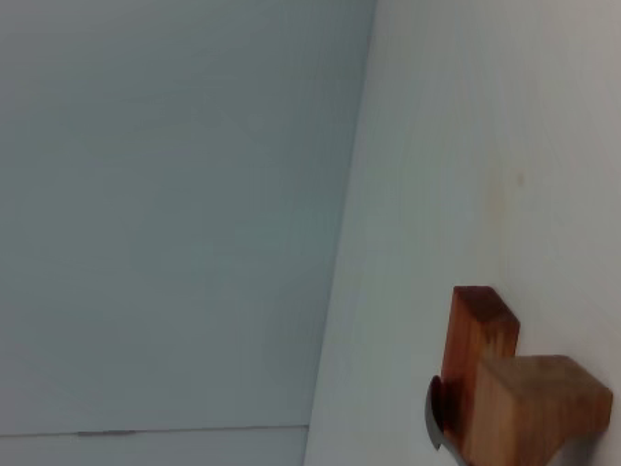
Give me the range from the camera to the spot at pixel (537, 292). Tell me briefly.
Looks like 0.295 meters.
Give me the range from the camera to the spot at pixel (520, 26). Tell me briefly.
Looks like 0.316 meters.
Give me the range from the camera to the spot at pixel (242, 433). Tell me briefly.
Looks like 0.752 meters.
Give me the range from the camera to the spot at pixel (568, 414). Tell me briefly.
Looks like 0.246 meters.
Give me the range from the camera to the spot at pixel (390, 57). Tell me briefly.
Looks like 0.508 meters.
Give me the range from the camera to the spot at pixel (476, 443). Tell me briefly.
Looks like 0.274 meters.
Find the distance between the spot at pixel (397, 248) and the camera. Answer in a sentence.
It's 0.480 meters away.
